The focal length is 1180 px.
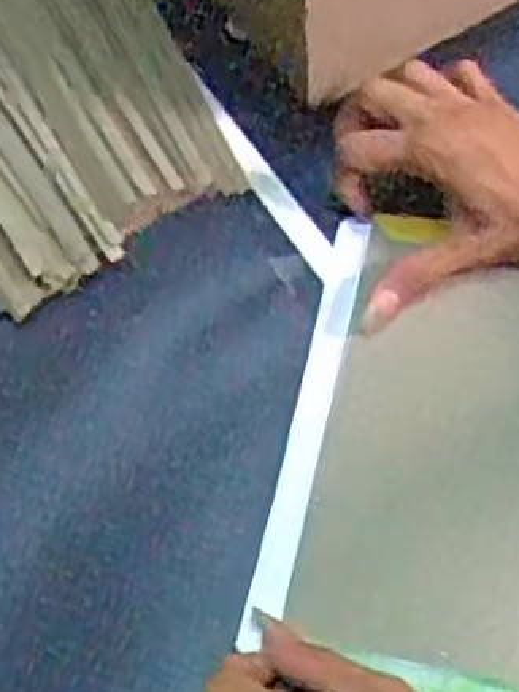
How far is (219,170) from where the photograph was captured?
2.041 ft

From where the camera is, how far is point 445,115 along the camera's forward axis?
1.884 ft

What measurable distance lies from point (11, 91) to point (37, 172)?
6.6 cm

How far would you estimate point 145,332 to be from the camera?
575mm

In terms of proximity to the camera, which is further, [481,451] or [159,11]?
[159,11]

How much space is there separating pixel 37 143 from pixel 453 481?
27.7 centimetres

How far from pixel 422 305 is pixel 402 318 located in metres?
0.012

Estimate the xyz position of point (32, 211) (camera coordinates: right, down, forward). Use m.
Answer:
(-0.116, -0.069, 0.603)

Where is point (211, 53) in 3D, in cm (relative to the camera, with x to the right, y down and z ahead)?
(-2.7, -16.7, 66.3)

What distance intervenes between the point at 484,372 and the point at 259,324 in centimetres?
10.9

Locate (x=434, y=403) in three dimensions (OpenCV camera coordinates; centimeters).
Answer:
(8.0, 2.6, 54.3)

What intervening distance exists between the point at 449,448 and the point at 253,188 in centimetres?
17.6

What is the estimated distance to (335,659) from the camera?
0.471 metres

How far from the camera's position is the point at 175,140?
628mm

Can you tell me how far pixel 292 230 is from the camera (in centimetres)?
60.9

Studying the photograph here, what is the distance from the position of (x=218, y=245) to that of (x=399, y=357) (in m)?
0.113

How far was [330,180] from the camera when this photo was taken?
1.976ft

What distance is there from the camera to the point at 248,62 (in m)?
0.660

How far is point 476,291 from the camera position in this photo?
56.2 cm

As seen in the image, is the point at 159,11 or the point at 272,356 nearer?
the point at 272,356
